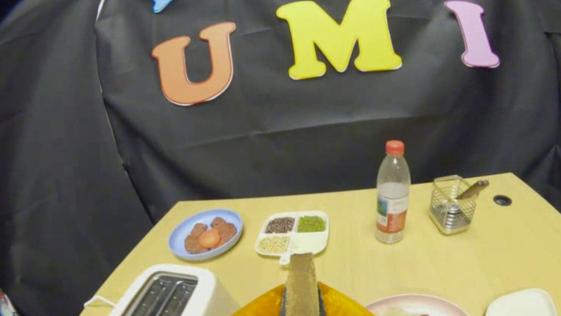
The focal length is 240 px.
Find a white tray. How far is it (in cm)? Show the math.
Location: (307, 242)
Edge pixels: (256, 239), (328, 236)
Apparent span = sqrt((328 - 256)^2 + (239 - 236)^2) = 72 px
Real span ≈ 16.2 cm
Distance from the camera = focal length * real span / apparent span = 240 * 16.2 / 72 = 54.0 cm
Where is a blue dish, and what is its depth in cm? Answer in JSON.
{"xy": [176, 242], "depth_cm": 52.9}
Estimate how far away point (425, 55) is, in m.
0.635
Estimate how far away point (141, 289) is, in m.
0.209
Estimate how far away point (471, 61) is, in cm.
60.9
